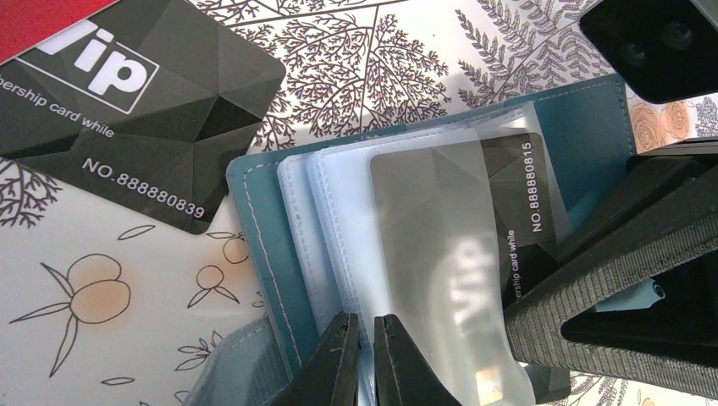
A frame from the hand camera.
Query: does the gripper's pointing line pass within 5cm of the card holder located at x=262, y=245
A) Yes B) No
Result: A
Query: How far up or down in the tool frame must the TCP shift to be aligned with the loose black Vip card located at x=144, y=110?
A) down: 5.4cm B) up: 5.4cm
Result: B
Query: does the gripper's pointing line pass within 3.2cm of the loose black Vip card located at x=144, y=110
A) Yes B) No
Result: B
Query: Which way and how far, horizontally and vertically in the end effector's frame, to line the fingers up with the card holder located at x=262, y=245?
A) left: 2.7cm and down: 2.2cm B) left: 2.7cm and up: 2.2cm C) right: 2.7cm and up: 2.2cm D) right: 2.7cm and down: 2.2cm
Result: B
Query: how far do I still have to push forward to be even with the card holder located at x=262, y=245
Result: 0.8cm
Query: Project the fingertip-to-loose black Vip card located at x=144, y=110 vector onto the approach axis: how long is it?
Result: 1.6cm
